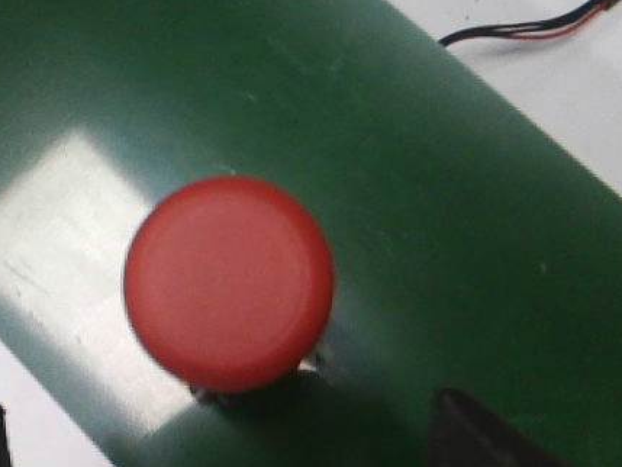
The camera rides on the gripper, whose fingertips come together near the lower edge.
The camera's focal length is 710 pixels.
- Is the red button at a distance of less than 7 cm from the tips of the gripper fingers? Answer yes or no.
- yes
